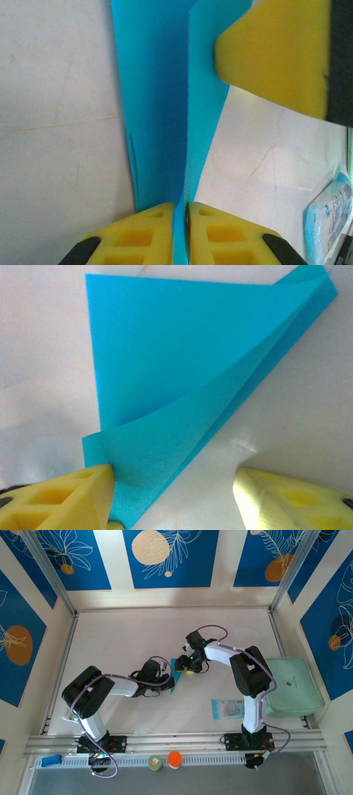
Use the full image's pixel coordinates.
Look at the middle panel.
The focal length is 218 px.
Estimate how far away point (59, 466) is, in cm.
17.1
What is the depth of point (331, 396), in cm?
6.5
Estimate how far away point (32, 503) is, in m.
0.063
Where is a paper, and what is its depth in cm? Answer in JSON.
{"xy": [182, 375], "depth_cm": 7.8}
